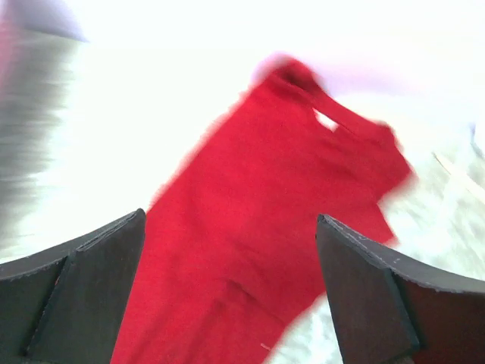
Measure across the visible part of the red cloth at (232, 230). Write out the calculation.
Actual size ≈ 22.3 cm
Opposite edges: (174, 181), (313, 299)
Size in the image = √((313 − 174)² + (299 − 181)²) = 182 px
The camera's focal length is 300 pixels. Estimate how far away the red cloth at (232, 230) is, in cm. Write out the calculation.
Distance from the camera = focal length × actual size / size in the image = 300 × 22.3 / 182 = 36.8 cm
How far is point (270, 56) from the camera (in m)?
0.354
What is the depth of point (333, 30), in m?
0.295
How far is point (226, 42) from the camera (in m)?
0.348
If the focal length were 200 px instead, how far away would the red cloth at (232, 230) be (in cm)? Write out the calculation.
Distance from the camera = focal length × actual size / size in the image = 200 × 22.3 / 182 = 24.5 cm
